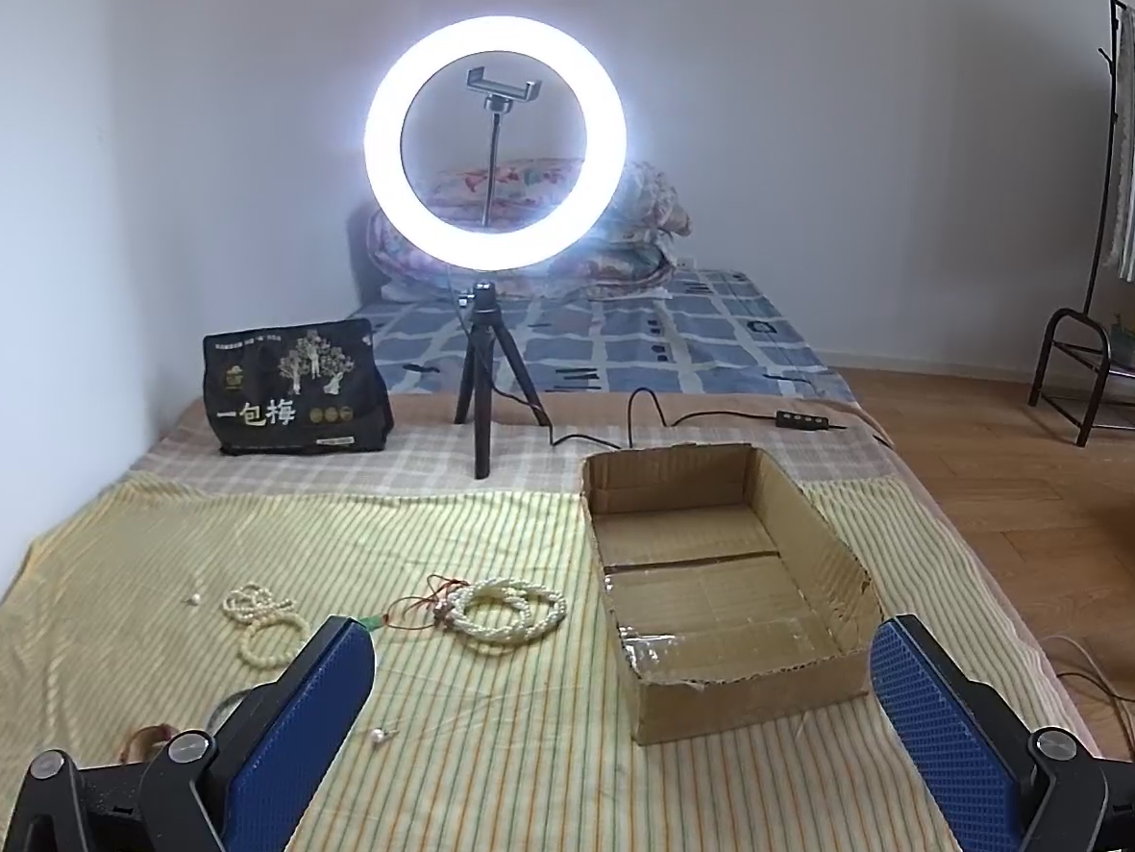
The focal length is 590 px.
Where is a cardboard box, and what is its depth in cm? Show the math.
Location: (743, 613)
Opposite edges: (604, 604), (848, 551)
Span in pixels = sqrt((848 - 604)^2 + (604 - 551)^2) = 250 px
True span: about 18.7 cm
Distance = focal length * true span / span in pixels = 590 * 18.7 / 250 = 44.1 cm
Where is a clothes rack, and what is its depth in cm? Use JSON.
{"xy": [1096, 358], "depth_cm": 148.4}
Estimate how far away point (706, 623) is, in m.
0.420
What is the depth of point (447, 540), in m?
0.504
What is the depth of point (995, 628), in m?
0.401
